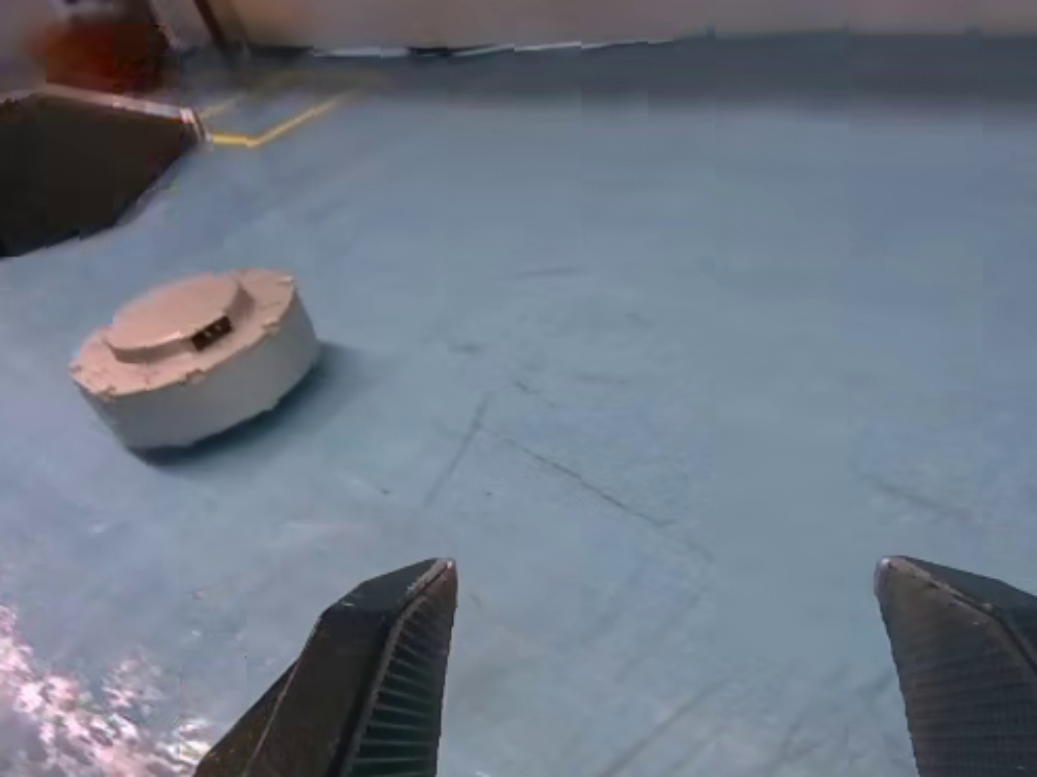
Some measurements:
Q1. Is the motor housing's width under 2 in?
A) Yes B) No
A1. B

